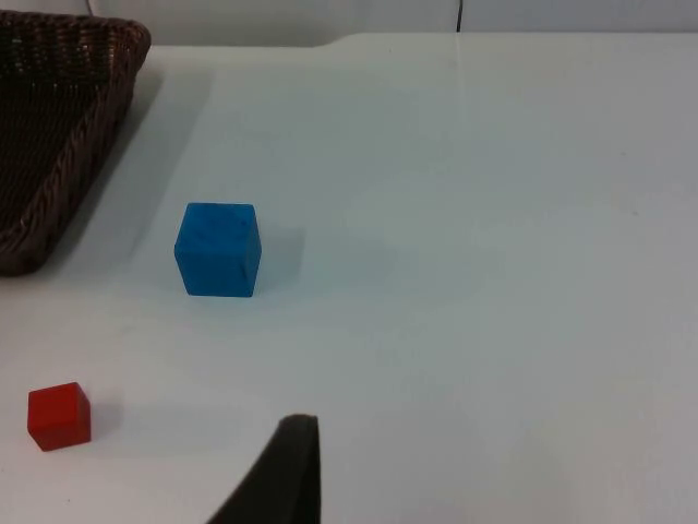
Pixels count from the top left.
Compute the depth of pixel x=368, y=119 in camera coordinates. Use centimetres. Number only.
63.8
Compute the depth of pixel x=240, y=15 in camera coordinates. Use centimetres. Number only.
72.8
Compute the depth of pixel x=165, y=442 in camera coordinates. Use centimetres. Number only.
42.3
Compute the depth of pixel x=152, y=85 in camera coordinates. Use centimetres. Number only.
67.6
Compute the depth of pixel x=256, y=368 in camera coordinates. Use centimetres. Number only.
45.7
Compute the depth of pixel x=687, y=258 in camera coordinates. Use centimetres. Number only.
51.9
